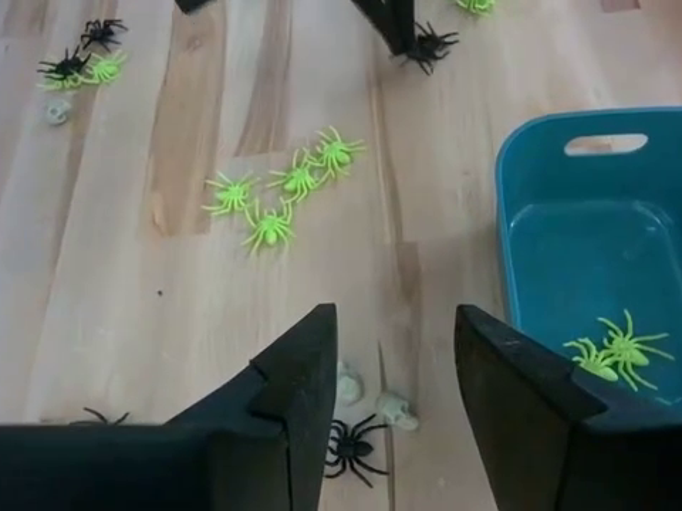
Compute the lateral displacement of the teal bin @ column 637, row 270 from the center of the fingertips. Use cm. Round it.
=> right: 12cm
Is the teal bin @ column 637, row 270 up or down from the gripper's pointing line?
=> down
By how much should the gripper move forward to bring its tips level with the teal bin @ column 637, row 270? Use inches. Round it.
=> 4in
